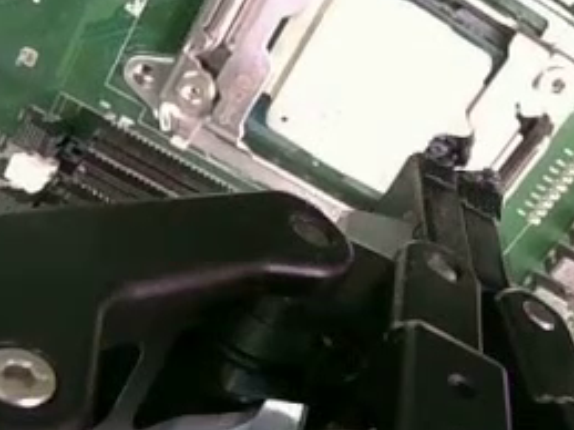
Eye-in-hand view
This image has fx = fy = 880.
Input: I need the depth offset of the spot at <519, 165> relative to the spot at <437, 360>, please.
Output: Approximately 4.3 inches.
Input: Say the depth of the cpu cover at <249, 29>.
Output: Roughly 7.8 inches.
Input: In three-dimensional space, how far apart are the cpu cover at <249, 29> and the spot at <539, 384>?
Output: ~4.6 inches
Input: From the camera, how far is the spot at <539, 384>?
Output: Its depth is about 4.2 inches.
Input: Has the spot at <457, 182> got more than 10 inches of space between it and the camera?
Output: Nope
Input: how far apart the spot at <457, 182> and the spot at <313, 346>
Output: About 2.2 inches, straight-line.
